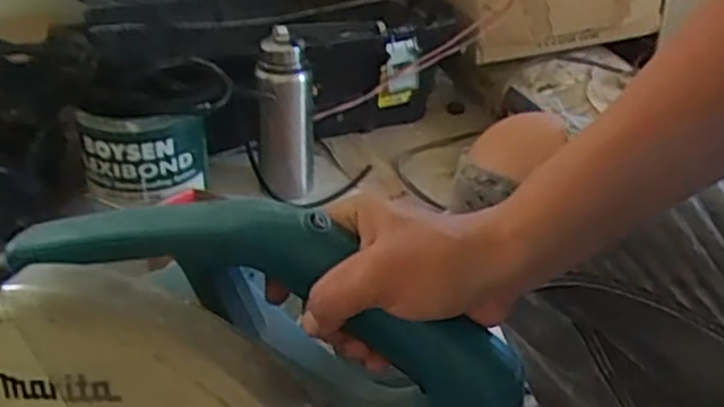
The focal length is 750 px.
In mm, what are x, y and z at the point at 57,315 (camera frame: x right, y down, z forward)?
(-143, 53, 352)

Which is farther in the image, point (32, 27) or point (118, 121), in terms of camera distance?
point (32, 27)

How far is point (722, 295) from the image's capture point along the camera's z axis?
0.446 meters

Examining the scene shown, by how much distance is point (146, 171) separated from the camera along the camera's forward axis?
100.6 cm

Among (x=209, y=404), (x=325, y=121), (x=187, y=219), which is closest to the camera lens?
(x=209, y=404)

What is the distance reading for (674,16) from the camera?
1483mm

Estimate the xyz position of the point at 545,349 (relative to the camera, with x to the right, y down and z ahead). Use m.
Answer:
(0.124, 0.098, 0.508)

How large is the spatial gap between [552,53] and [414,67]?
28.8 cm

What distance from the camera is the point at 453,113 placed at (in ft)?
4.924

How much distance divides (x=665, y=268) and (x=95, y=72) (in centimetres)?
79.7

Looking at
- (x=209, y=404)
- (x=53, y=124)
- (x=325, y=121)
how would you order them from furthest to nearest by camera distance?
(x=325, y=121), (x=53, y=124), (x=209, y=404)

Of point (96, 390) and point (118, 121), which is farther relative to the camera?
point (118, 121)

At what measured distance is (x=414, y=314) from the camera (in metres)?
0.360

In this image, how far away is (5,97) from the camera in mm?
1048

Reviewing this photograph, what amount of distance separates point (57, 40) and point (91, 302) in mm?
894

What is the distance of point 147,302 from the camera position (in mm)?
346

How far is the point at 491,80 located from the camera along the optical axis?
4.895ft

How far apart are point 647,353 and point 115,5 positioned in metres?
1.159

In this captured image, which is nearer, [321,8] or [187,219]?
[187,219]

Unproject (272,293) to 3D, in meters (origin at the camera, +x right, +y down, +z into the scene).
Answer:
(-0.048, 0.048, 0.403)

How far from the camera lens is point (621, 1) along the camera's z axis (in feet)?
4.615

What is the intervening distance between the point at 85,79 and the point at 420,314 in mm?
800

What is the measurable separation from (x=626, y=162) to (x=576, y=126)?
153 millimetres
